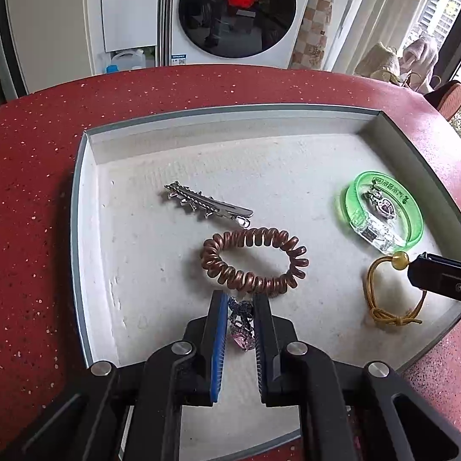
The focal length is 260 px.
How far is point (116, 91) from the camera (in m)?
0.25
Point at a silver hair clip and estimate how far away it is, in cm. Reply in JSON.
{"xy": [191, 199], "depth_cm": 17.1}
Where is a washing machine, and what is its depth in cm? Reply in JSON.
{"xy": [248, 26], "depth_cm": 87.4}
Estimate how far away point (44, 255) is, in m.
0.14
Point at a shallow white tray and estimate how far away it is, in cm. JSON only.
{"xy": [283, 162], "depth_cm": 21.2}
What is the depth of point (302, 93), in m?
0.29
